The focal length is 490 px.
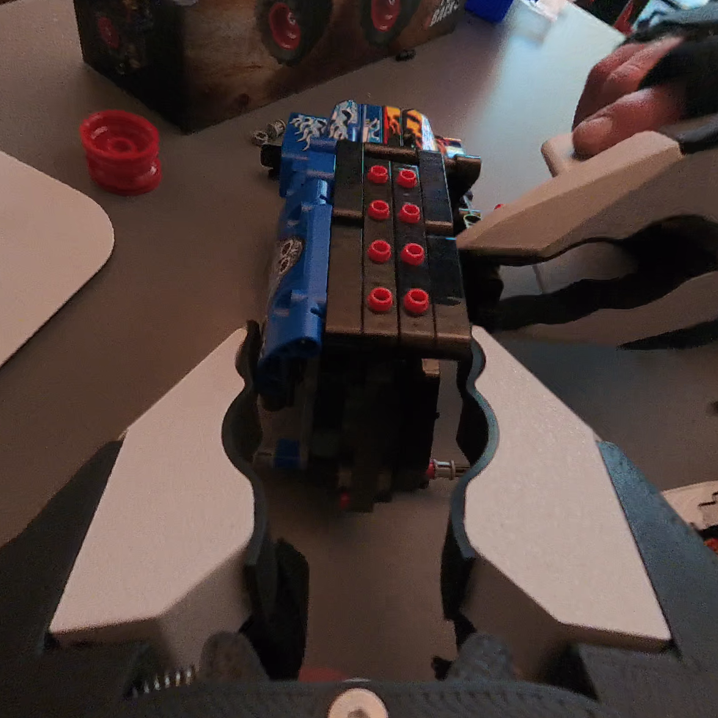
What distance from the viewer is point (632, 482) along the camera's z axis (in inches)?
3.19

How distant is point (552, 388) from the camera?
0.237 meters

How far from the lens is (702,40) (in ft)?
0.489

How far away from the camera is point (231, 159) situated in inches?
10.04

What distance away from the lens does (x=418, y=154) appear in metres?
0.150

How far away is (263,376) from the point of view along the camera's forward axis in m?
0.117

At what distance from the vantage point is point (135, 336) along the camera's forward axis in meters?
0.190

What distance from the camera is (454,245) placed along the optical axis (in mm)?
128

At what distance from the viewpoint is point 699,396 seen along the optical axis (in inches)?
10.35

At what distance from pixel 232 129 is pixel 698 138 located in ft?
0.709

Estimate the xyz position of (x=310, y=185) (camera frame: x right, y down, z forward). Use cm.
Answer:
(-1.3, -4.7, 13.8)

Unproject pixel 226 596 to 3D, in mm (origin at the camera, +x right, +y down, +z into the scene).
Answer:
(-18, 33, 67)

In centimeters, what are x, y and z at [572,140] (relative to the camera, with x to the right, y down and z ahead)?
(7.1, -7.2, 16.6)
